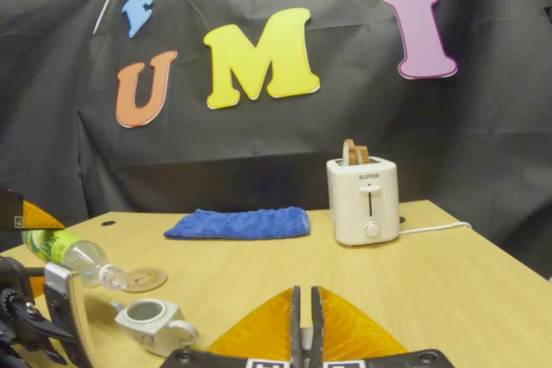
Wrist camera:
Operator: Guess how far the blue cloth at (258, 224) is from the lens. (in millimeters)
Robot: 608 millimeters.
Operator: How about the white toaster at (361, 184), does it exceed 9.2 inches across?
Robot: No.
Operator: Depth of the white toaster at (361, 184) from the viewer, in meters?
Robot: 0.454 meters.
